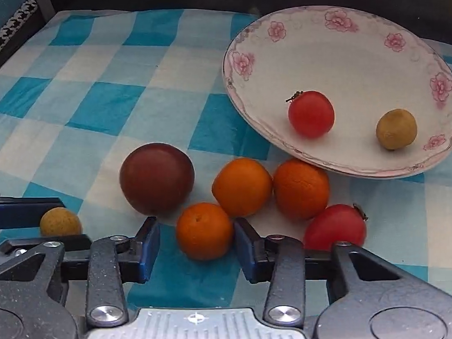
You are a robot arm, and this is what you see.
Suppose the left side of the image were blacked out. Would the part of the white flowered bowl at (370, 66) be hidden?

no

To centre the white flowered bowl at (370, 66) in the photo, should the white flowered bowl at (370, 66) be slid right or left, as seen from the camera?

left

After a 90-degree clockwise rotation of the image, is the small tan fruit at (397, 127) positioned above or below the dark round fruit at (156, 175)?

below

Which way would a fan aimed from the small tan fruit at (397, 127) at the dark round fruit at (156, 175) push the air, right or left as seen by the camera?

left

